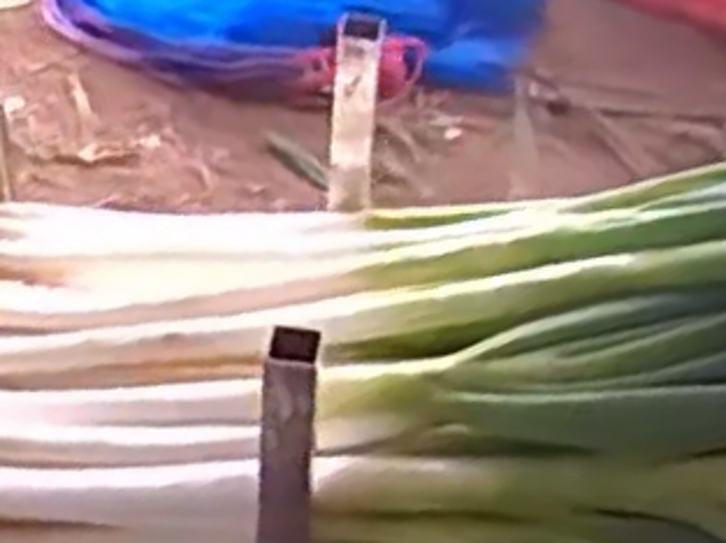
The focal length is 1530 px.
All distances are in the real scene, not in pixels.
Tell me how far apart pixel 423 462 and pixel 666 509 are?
0.120m

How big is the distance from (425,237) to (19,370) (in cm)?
23.7

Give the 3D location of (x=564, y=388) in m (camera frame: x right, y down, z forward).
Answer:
(0.095, 0.055, 0.727)

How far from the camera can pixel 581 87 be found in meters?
1.378

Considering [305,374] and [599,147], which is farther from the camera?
[599,147]

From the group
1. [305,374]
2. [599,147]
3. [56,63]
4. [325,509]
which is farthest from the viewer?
[56,63]

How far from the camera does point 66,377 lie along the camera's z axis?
32.69 inches

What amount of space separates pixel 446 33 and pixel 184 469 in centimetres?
73.6

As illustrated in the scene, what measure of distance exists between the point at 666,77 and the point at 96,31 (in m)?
0.541

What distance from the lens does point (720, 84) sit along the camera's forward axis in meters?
1.324

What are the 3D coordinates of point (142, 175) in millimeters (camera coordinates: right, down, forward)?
(-203, -89, 1395)

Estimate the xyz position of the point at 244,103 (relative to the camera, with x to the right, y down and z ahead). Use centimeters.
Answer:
(-11.0, -15.6, 141.1)

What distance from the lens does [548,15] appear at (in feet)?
4.612

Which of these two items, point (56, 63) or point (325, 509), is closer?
point (325, 509)

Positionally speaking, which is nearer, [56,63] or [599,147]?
[599,147]

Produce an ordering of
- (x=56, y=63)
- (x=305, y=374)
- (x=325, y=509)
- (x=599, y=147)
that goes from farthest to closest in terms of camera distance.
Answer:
(x=56, y=63) > (x=599, y=147) > (x=325, y=509) > (x=305, y=374)

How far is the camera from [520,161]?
134.9 centimetres

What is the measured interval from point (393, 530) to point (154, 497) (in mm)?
123

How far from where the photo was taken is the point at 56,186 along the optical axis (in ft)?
4.545

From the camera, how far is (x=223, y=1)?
4.785 ft

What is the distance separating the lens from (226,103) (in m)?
1.414

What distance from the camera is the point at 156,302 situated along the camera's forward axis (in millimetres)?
861

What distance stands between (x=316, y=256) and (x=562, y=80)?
0.591 metres
